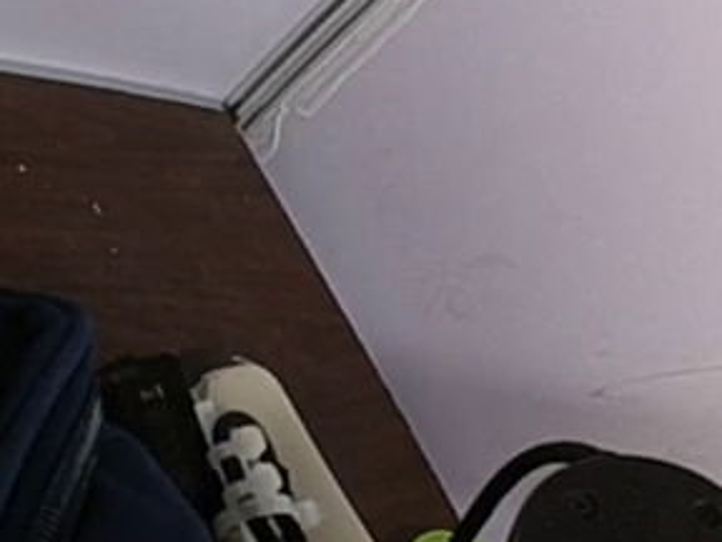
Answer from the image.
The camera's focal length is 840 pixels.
(1) Which is nearer in depth, the spot at pixel 146,149 or the spot at pixel 169,395?
Solution: spot at pixel 169,395
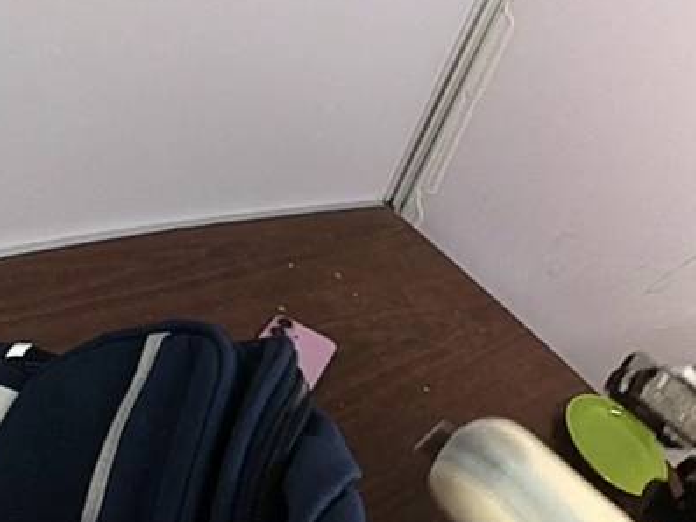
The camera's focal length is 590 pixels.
(2) Which is nearer in depth, the spot at pixel 193,37 or the spot at pixel 251,119?
Solution: spot at pixel 193,37
